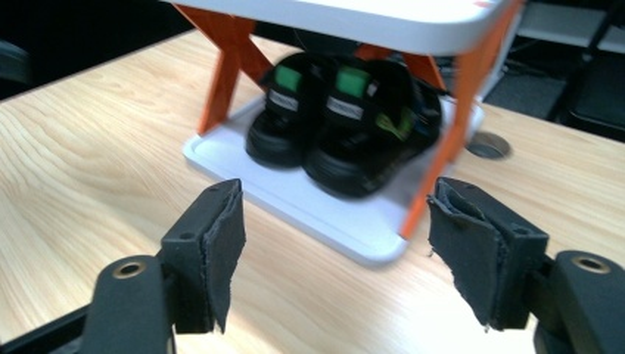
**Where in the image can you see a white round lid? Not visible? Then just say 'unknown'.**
unknown

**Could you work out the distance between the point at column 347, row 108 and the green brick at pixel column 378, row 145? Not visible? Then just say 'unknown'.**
unknown

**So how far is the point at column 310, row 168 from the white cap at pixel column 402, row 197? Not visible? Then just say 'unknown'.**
unknown

